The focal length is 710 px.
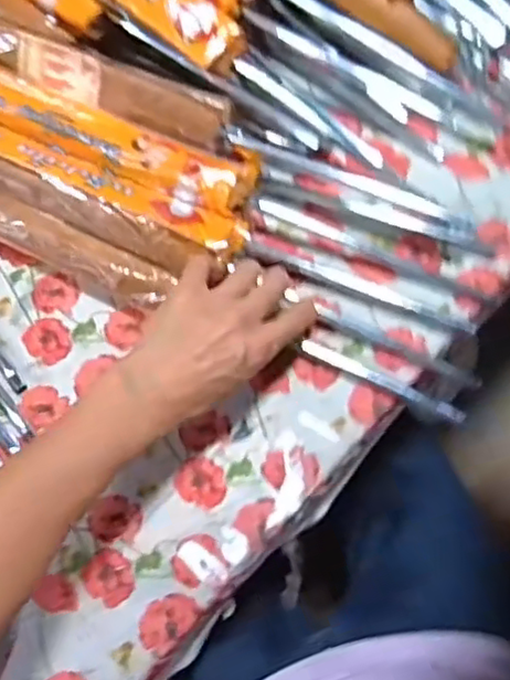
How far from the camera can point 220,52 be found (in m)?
0.60

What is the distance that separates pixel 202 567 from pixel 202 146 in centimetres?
34.0

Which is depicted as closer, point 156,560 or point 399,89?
point 156,560

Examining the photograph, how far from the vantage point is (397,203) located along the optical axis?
0.64 m

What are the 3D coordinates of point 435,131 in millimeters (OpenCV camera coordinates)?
(161, -185, 654)

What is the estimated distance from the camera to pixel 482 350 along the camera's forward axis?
136.0 cm

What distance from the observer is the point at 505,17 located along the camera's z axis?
67.3cm

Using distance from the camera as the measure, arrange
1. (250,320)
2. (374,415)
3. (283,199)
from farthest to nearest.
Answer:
(283,199) > (374,415) > (250,320)

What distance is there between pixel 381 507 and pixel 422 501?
0.04 metres

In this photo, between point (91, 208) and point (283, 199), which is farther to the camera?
point (283, 199)

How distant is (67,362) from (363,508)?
13.49 inches

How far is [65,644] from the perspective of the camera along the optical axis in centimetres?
49.9

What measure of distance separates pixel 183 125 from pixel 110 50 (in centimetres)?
11.2

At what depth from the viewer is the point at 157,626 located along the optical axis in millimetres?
503

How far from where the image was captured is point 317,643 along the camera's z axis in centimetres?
63.1

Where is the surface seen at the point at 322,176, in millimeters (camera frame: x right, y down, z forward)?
(60, -144, 642)

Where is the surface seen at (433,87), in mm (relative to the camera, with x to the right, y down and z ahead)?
(158, -222, 651)

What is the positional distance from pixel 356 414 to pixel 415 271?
13.3 cm

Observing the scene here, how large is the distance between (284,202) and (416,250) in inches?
4.75

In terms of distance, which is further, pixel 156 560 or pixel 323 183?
pixel 323 183

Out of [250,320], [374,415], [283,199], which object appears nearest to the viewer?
[250,320]

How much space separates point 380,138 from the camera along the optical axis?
0.66 meters

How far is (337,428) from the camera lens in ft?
1.82
